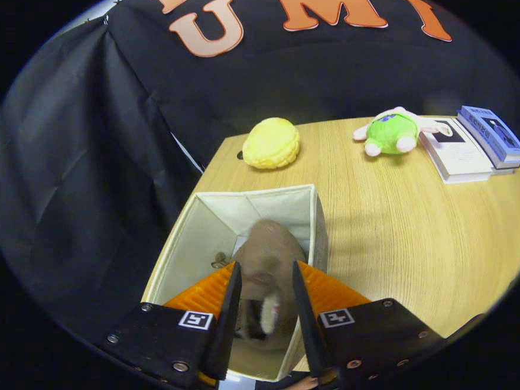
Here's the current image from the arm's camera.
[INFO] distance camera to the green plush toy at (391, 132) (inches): 13.6
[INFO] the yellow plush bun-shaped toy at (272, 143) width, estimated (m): 0.148
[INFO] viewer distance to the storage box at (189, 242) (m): 0.263
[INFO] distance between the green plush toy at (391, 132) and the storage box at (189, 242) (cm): 45.9
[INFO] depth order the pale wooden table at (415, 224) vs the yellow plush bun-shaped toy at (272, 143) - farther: yellow plush bun-shaped toy
